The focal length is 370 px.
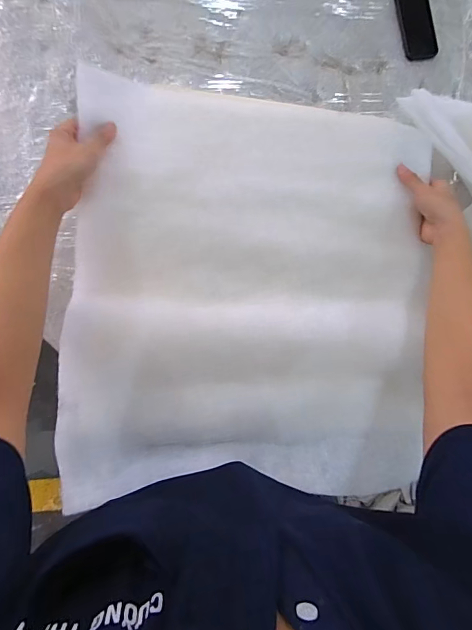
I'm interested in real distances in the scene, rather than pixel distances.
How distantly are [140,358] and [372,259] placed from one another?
1.199ft

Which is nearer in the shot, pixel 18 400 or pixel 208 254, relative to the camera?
pixel 18 400

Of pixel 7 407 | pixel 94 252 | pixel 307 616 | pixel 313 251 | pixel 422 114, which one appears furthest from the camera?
pixel 422 114

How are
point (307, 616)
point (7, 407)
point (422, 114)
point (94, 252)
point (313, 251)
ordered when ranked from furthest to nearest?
1. point (422, 114)
2. point (313, 251)
3. point (94, 252)
4. point (7, 407)
5. point (307, 616)

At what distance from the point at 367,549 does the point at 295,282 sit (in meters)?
0.348

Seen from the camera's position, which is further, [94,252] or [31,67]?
[31,67]

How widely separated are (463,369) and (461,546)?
0.611 ft

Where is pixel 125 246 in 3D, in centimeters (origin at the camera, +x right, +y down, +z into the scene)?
(-14.8, -9.6, 50.3)

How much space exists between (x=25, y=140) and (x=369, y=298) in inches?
24.97

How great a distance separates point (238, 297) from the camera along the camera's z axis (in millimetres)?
531

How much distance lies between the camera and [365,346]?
21.72 inches

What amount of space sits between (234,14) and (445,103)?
437 mm

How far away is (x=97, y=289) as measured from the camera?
0.495 m

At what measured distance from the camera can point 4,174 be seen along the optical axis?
0.635m

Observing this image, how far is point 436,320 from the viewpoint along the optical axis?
45.1 centimetres

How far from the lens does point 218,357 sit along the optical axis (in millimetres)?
528

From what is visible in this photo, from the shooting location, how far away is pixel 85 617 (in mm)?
222

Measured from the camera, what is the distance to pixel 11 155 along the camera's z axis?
2.084 ft

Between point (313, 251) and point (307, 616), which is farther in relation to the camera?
point (313, 251)

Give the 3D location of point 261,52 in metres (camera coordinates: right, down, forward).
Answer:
(0.051, -0.517, 0.687)

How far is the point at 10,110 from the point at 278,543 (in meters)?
0.750

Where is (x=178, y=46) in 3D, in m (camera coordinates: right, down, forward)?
(-0.110, -0.515, 0.675)

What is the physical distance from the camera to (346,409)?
55.8 cm
